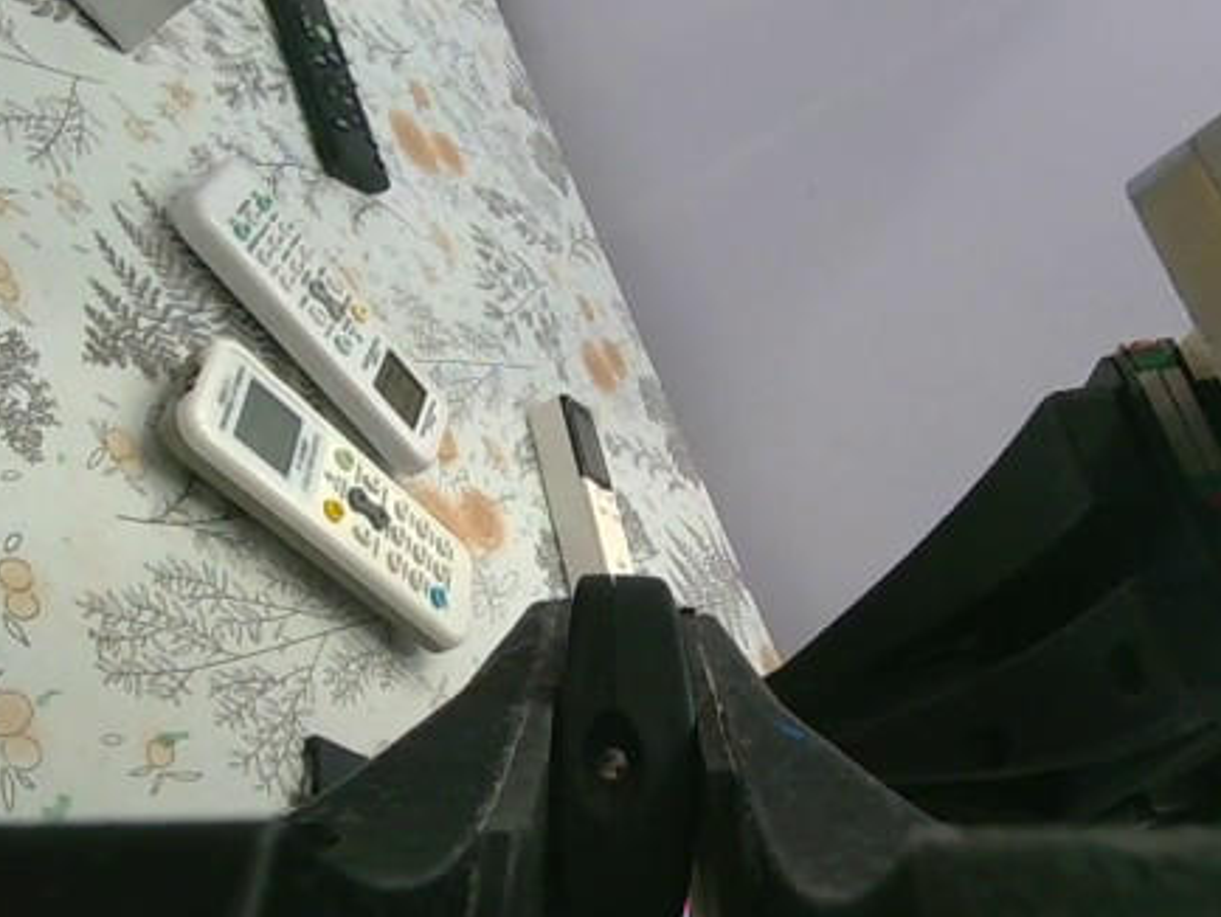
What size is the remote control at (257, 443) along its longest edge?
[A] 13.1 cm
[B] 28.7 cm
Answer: [A] 13.1 cm
